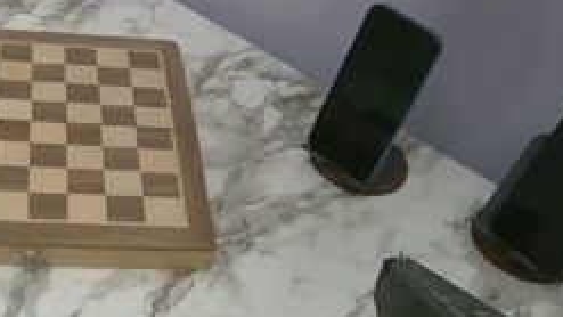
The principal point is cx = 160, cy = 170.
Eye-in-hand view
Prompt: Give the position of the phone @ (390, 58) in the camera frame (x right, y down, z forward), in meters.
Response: (0.191, -0.094, 0.742)

